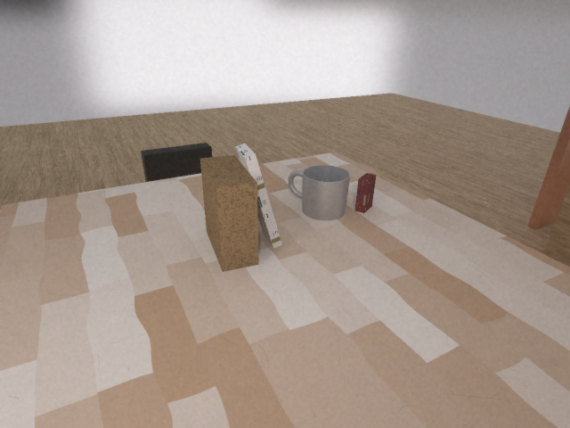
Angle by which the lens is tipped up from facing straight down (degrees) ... 63
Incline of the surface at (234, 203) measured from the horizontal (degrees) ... 90
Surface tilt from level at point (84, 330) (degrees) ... 0
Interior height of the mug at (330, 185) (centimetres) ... 6.7
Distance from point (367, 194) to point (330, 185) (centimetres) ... 8.0
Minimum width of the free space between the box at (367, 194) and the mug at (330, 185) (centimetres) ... 1.6
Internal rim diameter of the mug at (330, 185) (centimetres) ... 7.6
